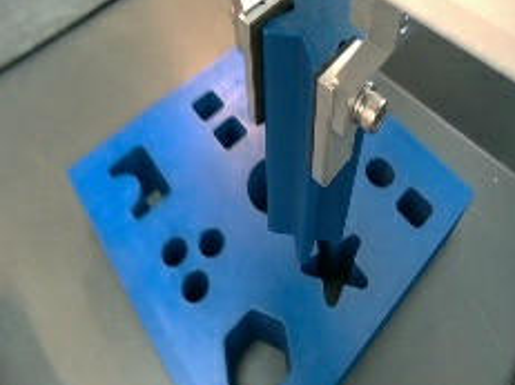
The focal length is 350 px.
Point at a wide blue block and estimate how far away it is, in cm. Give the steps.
Pixel: (170, 196)
Edges: (103, 142), (366, 344)
Apparent span = √((366 − 103)² + (344 − 142)²) = 332 px
Actual span ≈ 24.2 cm
Distance = focal length × actual span / apparent span = 350 × 24.2 / 332 = 25.5 cm
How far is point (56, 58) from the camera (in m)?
0.42
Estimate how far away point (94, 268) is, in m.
0.30
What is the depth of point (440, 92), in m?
0.37
